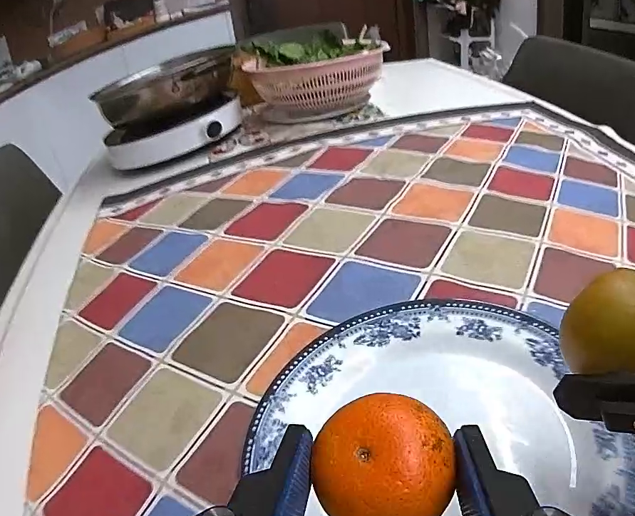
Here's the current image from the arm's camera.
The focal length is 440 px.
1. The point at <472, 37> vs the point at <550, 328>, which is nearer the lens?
point at <550, 328>
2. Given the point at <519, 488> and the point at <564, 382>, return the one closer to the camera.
point at <519, 488>
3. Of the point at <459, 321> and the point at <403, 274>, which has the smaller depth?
point at <459, 321>
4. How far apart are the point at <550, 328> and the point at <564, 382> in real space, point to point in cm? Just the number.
12.9
